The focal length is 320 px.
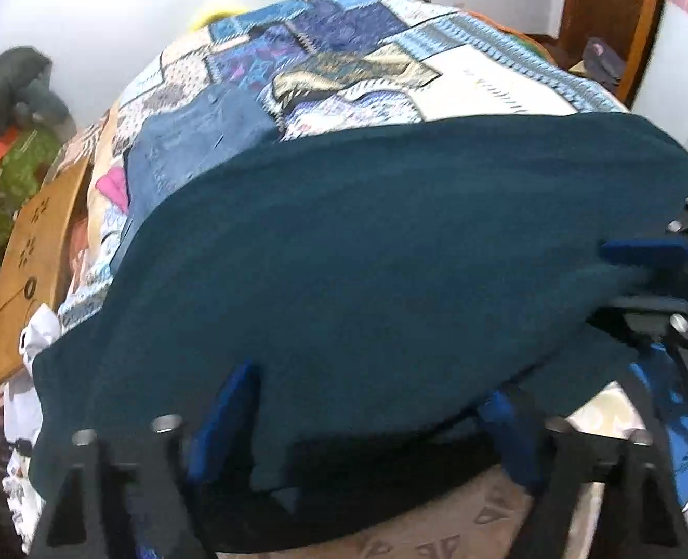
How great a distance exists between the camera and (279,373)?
0.381ft

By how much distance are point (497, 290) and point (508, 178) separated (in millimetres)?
87

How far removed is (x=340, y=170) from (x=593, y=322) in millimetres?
167

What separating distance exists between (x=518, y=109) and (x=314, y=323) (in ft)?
1.051

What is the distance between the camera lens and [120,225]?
36.3cm

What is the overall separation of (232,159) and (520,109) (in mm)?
297

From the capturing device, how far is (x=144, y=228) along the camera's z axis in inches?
8.39

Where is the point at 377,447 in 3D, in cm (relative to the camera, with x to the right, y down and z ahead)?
(1.1, 5.7, 9.7)

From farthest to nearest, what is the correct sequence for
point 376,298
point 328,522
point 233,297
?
point 233,297, point 376,298, point 328,522

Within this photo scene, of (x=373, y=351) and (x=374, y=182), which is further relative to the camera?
(x=374, y=182)

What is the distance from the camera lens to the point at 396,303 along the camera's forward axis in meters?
0.126

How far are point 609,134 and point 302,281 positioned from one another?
28.3cm

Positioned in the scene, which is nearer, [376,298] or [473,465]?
[473,465]

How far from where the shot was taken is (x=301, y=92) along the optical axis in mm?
341

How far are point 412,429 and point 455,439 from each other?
17 mm

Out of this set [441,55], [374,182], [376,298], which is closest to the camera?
[376,298]

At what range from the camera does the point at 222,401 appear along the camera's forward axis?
88 mm

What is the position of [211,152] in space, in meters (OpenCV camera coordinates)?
(-0.147, -0.138, 0.309)

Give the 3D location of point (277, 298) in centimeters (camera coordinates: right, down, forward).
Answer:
(-3.1, 0.9, 14.6)

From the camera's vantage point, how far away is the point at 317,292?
0.455ft

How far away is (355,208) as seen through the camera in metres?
0.169

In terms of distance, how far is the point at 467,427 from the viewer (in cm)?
9.8

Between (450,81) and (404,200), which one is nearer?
(404,200)
